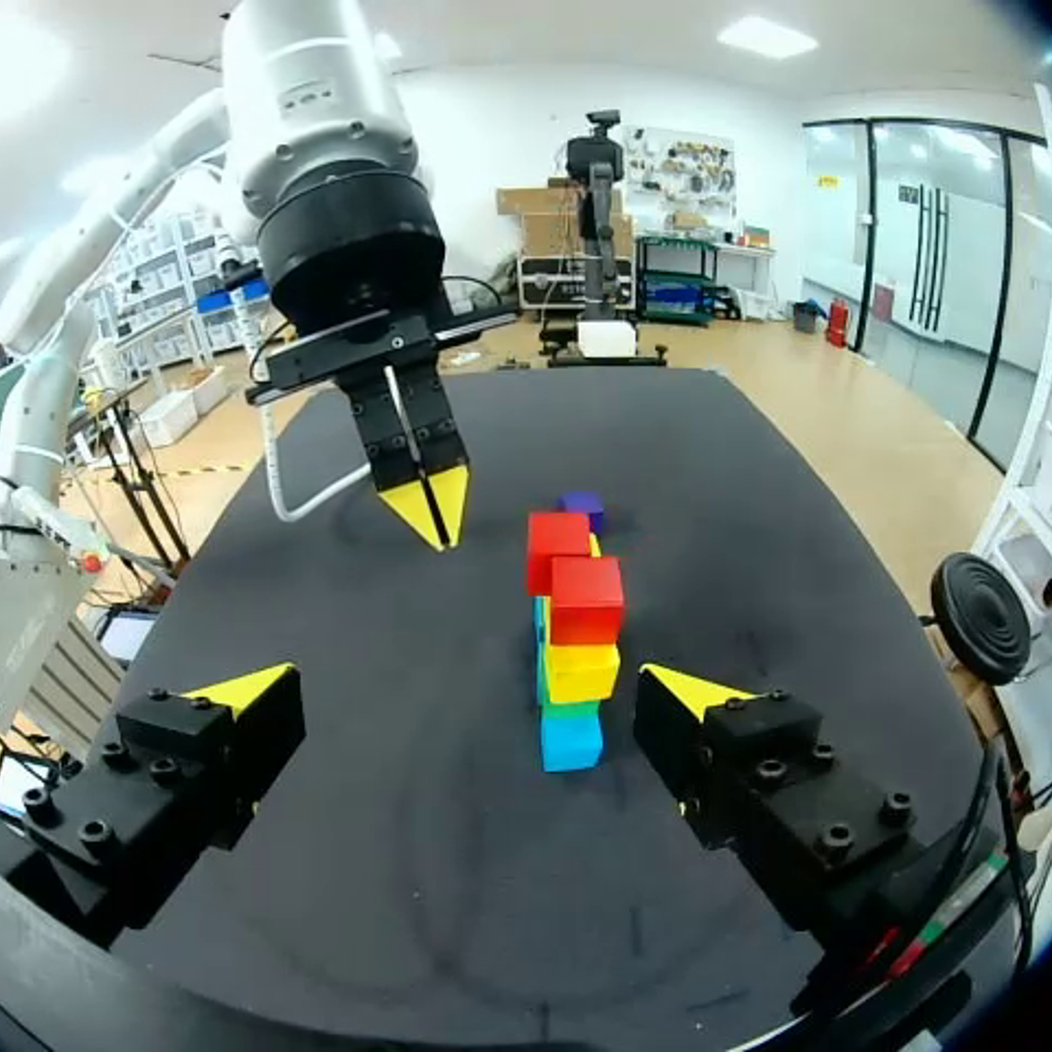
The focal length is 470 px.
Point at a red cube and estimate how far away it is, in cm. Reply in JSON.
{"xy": [586, 601], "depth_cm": 18.8}
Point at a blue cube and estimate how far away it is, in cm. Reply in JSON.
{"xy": [570, 739], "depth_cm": 22.0}
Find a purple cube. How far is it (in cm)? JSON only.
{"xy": [590, 498], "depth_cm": 39.0}
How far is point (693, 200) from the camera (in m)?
3.351
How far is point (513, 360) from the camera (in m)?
2.979
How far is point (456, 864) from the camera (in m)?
0.191
